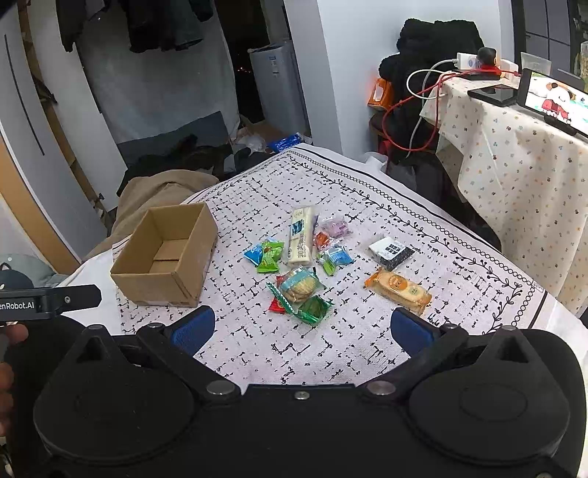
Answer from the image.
Query: Does the camera see pixel column 244, row 195 at a greater distance than pixel column 131, row 292?
Result: yes
Query: camera to pixel column 525, row 163 distance pls
Give it in cm. Leave out the unit.
Result: 31
Query: closer one? pixel column 199, row 175 / pixel column 421, row 271
Result: pixel column 421, row 271
Query: Which lies at the greater depth: pixel column 341, row 235 or pixel column 132, row 348?
Result: pixel column 341, row 235
Query: What's the straight distance from pixel column 244, row 195 over to pixel column 131, row 292? Give it in cm. Leave out the unit.
Result: 38
